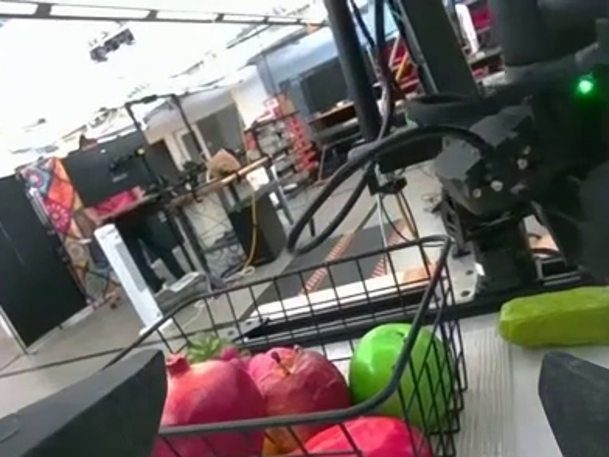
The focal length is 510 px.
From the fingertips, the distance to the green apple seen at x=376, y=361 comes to 0.259 metres.
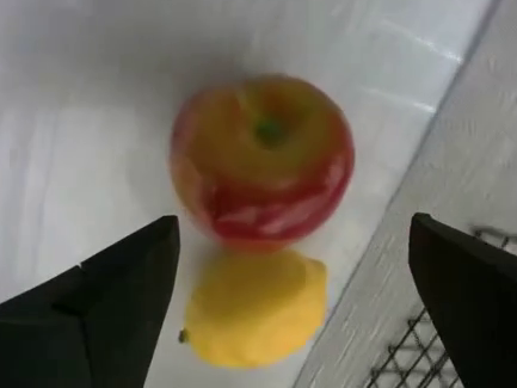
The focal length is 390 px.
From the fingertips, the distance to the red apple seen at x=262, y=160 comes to 0.027 metres.
